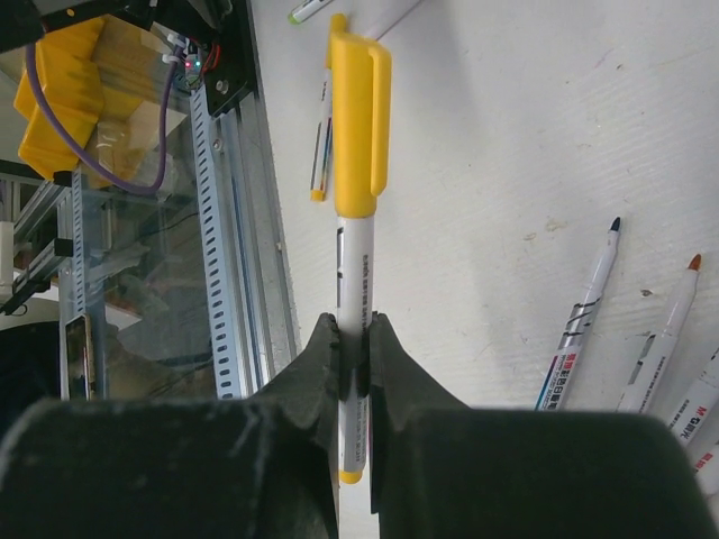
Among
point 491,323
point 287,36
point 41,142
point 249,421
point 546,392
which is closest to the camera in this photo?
point 249,421

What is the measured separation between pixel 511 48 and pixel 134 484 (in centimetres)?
27.8

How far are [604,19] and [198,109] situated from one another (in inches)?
15.53

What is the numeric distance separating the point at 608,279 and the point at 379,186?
153 millimetres

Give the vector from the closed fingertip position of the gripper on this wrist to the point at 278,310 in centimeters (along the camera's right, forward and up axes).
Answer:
(-6.8, 21.7, -1.4)

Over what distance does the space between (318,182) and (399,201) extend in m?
0.072

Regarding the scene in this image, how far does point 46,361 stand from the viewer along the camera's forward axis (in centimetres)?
89.4

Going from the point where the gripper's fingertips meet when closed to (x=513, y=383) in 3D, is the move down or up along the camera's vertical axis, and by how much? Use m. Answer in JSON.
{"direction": "down", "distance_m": 0.042}

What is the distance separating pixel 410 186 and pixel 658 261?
0.145 metres

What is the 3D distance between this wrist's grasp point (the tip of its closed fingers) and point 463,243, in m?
0.130

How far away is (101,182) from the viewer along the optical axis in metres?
0.668

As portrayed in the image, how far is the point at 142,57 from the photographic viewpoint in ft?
1.954

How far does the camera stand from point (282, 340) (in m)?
0.360

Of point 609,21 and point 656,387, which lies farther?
point 609,21

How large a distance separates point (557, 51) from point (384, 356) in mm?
212

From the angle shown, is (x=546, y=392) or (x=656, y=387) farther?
(x=546, y=392)

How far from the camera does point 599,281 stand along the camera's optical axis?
20.5cm

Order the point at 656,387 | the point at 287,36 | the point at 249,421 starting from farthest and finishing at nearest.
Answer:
the point at 287,36
the point at 656,387
the point at 249,421

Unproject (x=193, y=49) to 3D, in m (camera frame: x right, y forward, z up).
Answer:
(-0.186, 0.482, 0.248)

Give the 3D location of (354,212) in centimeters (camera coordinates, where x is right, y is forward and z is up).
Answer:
(-0.2, 11.1, 1.5)

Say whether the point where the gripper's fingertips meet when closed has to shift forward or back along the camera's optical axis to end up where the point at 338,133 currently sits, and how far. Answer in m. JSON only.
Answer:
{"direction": "back", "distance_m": 0.047}

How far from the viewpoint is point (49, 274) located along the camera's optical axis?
2.487ft

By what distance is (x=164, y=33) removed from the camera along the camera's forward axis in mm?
556

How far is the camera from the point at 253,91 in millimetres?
409

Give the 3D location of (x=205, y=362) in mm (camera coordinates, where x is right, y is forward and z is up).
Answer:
(-160, 446, -92)

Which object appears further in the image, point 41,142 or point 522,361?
point 41,142

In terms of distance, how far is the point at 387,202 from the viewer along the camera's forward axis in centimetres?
29.7
